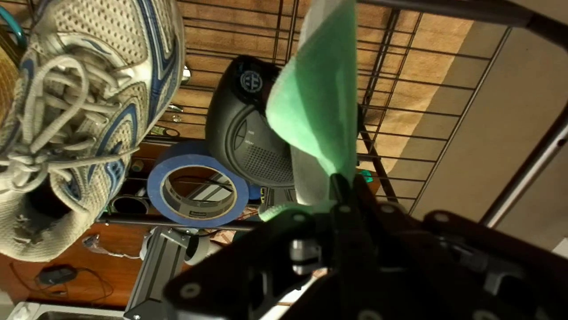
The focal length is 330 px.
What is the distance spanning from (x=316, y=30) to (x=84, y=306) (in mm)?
1250

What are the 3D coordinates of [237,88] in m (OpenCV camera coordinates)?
(-0.036, -0.054, 0.237)

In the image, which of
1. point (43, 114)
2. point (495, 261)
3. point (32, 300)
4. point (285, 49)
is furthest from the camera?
point (32, 300)

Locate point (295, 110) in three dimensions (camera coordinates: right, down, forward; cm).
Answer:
(0.5, -2.5, 16.3)

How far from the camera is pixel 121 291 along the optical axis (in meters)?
1.036

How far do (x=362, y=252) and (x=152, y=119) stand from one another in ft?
0.794

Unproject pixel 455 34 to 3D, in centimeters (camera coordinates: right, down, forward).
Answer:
(31.0, -23.2, 59.6)

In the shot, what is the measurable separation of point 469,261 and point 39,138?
0.251m

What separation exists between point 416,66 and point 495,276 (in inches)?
23.50

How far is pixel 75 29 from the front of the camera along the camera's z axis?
0.213m

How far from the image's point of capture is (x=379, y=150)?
746 mm

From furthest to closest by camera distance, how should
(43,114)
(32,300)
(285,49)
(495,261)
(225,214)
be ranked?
(32,300) > (285,49) > (225,214) > (43,114) > (495,261)

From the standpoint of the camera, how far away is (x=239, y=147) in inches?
9.89

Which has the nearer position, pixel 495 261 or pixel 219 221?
pixel 495 261

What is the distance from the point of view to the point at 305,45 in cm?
15.9

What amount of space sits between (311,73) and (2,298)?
1335 mm

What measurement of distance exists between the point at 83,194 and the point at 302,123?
19.8 cm

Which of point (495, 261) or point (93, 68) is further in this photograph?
point (93, 68)

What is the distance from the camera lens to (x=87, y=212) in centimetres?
27.1

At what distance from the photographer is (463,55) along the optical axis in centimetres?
61.3

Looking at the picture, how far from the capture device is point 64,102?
228 millimetres

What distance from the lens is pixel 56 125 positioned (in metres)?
0.217

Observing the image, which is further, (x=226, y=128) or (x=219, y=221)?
(x=219, y=221)
